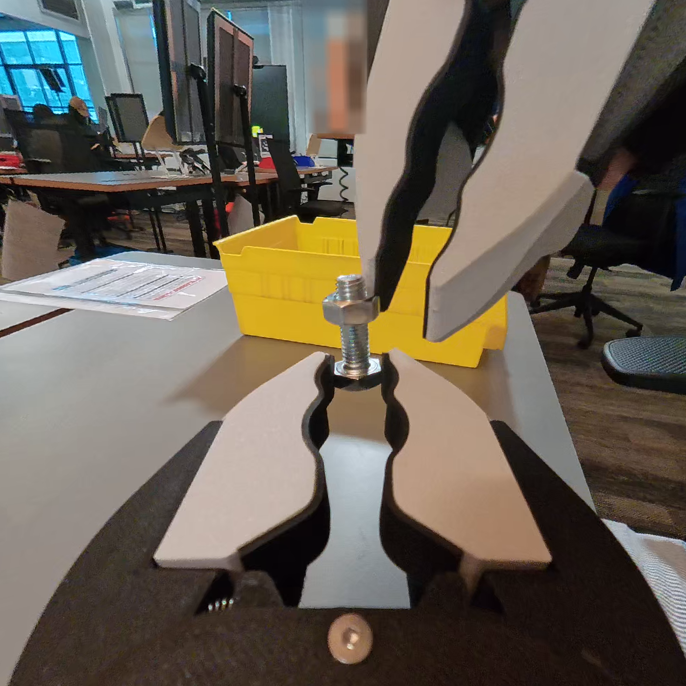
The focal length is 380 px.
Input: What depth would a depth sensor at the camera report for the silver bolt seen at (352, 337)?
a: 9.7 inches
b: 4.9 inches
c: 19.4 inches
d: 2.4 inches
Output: b
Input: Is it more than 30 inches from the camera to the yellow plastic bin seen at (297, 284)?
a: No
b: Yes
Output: a
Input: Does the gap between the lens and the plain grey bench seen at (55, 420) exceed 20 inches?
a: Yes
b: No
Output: b
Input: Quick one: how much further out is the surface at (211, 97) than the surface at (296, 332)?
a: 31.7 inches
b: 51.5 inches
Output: a
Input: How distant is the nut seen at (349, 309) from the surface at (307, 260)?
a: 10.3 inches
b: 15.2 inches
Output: a
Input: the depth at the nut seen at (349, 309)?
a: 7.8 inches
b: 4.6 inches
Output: b
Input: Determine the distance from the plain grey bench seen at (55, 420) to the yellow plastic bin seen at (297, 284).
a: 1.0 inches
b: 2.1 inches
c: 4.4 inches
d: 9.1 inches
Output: d
